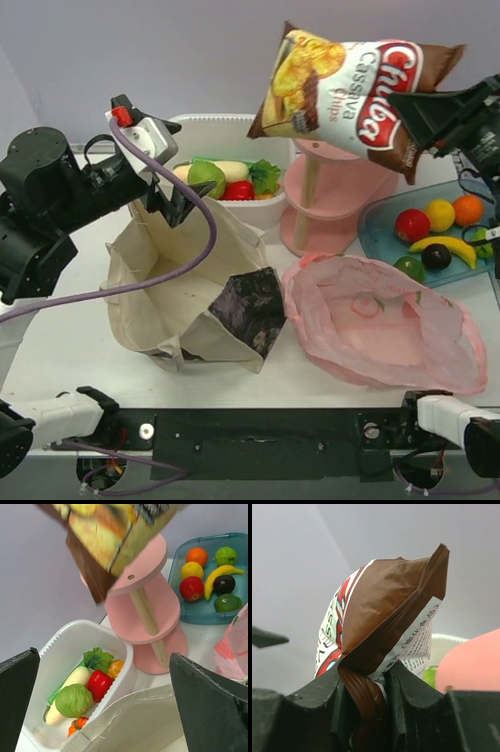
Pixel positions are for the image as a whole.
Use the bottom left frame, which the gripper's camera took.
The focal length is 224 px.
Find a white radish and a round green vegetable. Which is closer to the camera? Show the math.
White radish: at (78, 677), depth ≈ 67.8 cm
Round green vegetable: at (73, 701), depth ≈ 57.0 cm
Compare the depths: 57.0 < 67.8
Closer to the camera: round green vegetable
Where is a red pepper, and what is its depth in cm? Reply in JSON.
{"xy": [99, 682], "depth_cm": 63.7}
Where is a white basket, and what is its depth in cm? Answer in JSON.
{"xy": [62, 643], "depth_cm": 71.8}
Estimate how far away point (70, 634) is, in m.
0.72
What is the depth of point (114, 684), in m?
0.53
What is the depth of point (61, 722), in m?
0.67
